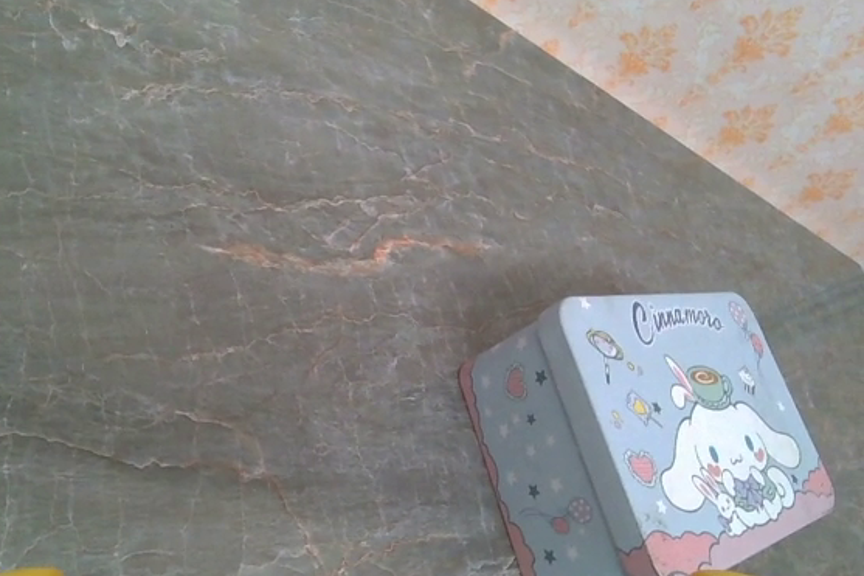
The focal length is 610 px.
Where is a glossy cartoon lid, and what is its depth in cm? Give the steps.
Position in the image: (700, 452)
Edges: (631, 296), (742, 557)
Apparent size = √((742 − 631)² + (557 − 296)²) = 284 px
Physical size ≈ 12.7 cm
Depth = focal length × physical size / apparent size = 610 × 12.7 / 284 = 27.3 cm
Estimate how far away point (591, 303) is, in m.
0.28
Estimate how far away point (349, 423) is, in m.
0.28
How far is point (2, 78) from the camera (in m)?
0.25
